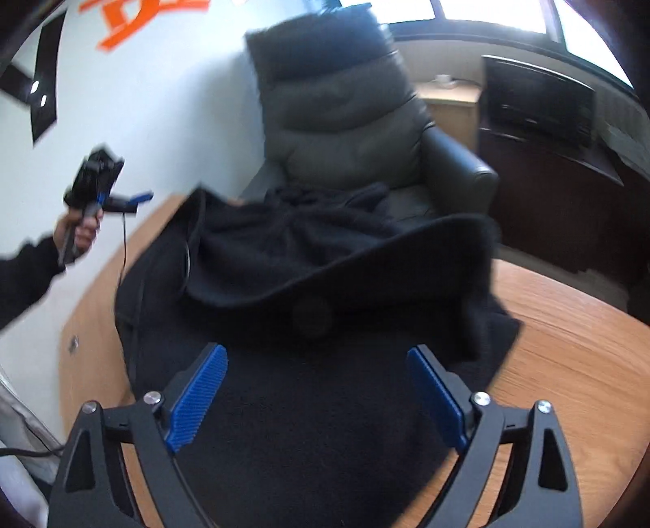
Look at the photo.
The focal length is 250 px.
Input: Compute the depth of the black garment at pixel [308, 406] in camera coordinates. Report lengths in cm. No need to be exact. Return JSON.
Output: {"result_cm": 19}
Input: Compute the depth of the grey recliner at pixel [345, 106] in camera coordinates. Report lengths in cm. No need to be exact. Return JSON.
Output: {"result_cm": 68}
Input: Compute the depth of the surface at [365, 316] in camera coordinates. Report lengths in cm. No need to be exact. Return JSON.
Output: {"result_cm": 22}
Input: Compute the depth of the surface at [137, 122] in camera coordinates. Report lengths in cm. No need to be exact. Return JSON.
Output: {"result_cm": 55}
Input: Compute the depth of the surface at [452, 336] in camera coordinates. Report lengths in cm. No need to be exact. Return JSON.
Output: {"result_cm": 18}
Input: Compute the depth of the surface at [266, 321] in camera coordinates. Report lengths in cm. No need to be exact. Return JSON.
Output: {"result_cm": 25}
